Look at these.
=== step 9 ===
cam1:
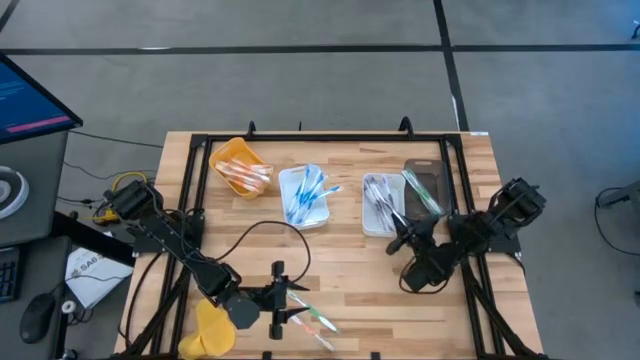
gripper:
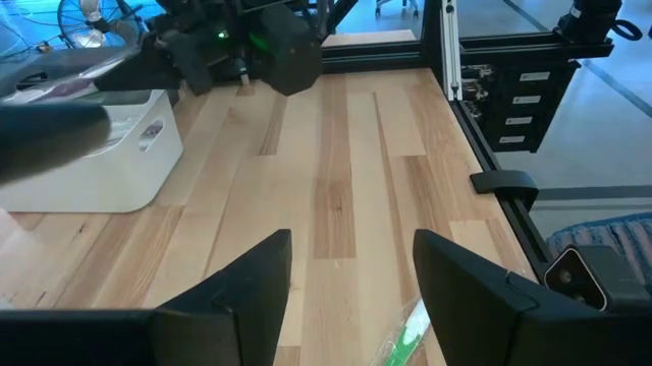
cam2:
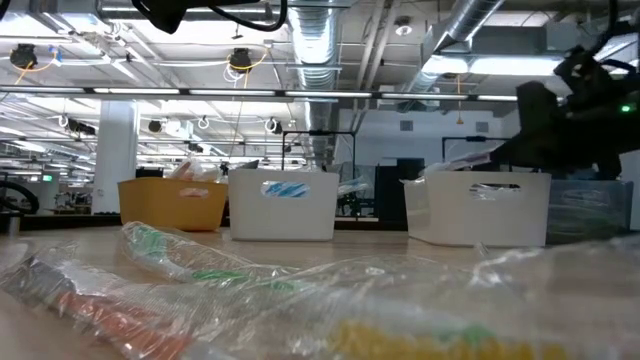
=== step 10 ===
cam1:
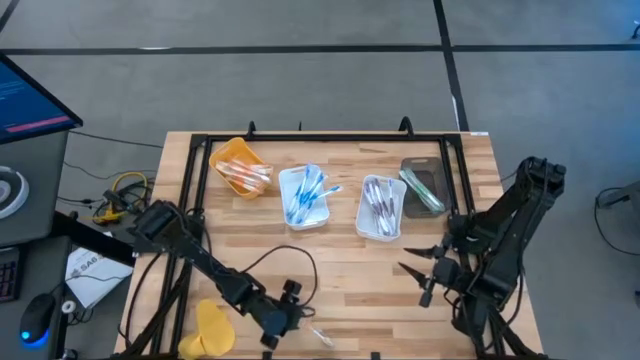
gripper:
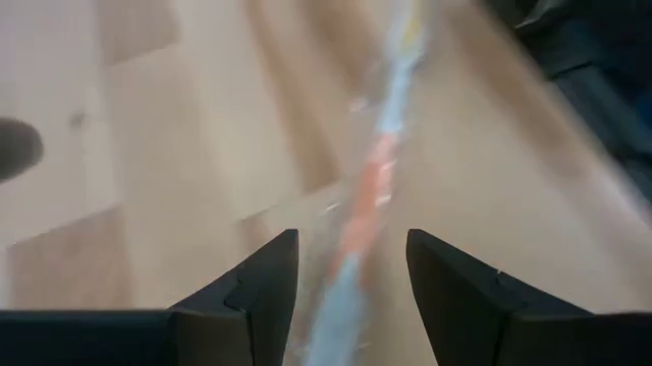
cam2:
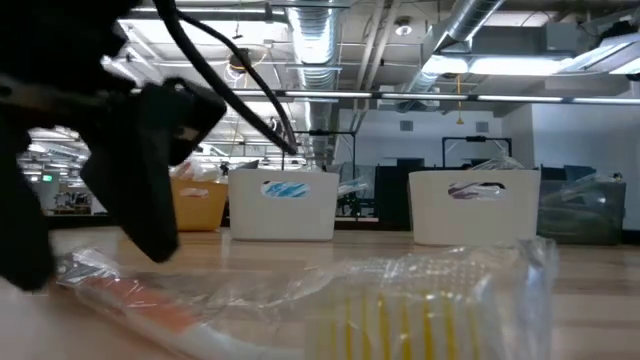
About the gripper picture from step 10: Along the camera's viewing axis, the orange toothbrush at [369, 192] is 129 millimeters out.
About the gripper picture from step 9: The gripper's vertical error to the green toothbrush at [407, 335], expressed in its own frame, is 125 millimeters down.
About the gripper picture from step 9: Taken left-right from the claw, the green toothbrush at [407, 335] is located 46 millimeters to the right.
